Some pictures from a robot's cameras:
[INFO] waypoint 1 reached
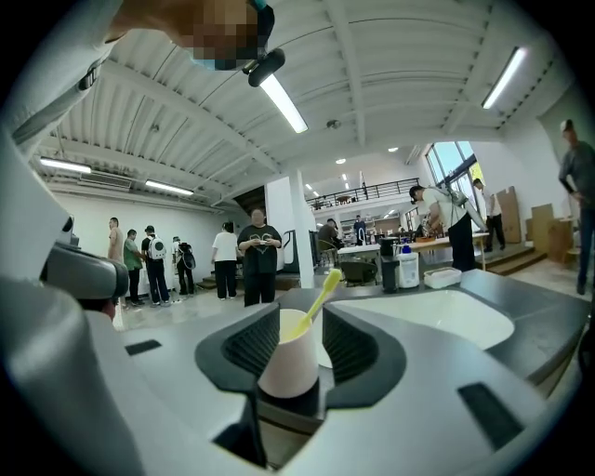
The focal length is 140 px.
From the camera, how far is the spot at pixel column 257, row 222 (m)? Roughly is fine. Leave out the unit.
1.6
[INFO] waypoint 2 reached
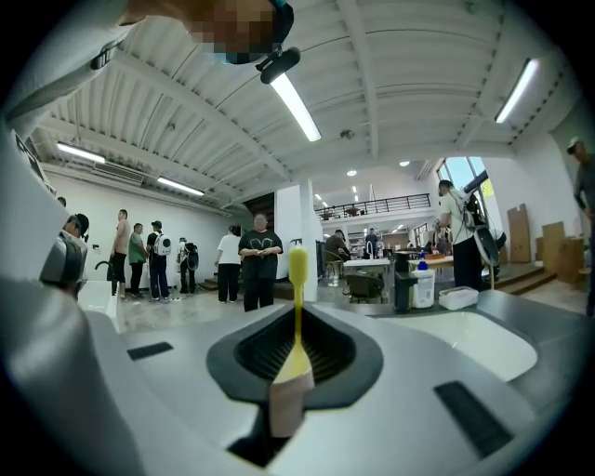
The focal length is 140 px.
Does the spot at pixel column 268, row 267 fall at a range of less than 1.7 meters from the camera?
Yep
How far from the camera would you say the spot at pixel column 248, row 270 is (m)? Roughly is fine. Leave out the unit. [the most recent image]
1.4
